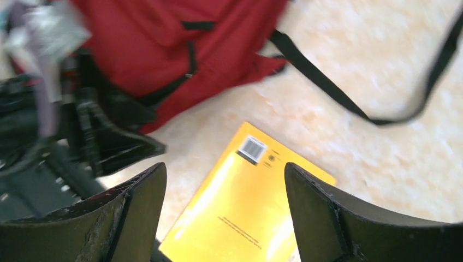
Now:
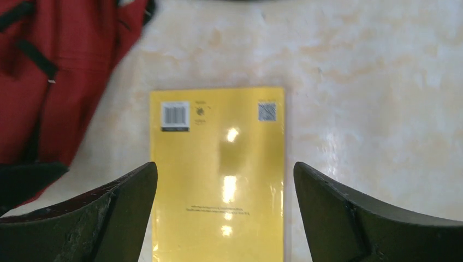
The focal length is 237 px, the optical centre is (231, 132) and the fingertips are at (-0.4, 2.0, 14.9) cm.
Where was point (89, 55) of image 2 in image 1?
[222, 74]
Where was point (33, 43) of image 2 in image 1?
[195, 46]
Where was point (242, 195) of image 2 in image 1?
[264, 232]
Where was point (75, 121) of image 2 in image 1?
[183, 108]
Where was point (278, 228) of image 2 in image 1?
out of view
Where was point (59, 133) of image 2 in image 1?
[169, 110]
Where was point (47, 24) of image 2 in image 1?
[213, 42]
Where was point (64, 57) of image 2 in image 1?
[206, 65]
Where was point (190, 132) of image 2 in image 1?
[256, 167]
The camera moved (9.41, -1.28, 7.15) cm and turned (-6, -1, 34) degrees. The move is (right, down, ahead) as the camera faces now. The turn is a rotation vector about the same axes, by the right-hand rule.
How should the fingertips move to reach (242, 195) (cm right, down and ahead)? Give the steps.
Match in image 1: (264, 232)
Lens distortion: small
With the camera's turn undone = (264, 232) rotated by (6, 1, -34) degrees = (309, 170)
Disparity in x = 309 - 242 = 67 px
Pixels from centre = 309 - 231 = 78 px
Depth = (focal length × move right - pixels from centre × move ahead) / disparity = (237 × 9.41 - 78 × 7.15) / 67 = (2230.17 - 557.7) / 67 = 1672.47 / 67 = 25.0 cm
Right of the camera = (x - centre x) × depth / focal length = (242 - 231) × 25.0 / 237 = 1.2 cm
Down from the camera = (y - centre y) × depth / focal length = (195 - 132) × 25.0 / 237 = 6.6 cm
Offset = (right, down, depth) - fingertips = (1.2, 6.6, 25.0) - (-0.4, 2.0, 14.9) = (1.6, 4.6, 10.1) cm
Would the fingertips close on that exact spot? no
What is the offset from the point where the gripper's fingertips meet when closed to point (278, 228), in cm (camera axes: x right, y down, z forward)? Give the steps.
Match in image 1: out of view, so can't triangulate
Depth by eye ≈ 24.2 cm
Right of the camera = (x - centre x) × depth / focal length = (278 - 231) × 24.2 / 237 = 4.8 cm
Down from the camera = (y - centre y) × depth / focal length = (228 - 132) × 24.2 / 237 = 9.8 cm
Offset = (right, down, depth) - fingertips = (4.8, 9.8, 24.2) - (-0.4, 2.0, 14.9) = (5.2, 7.8, 9.3) cm
Would the fingertips close on that exact spot? no
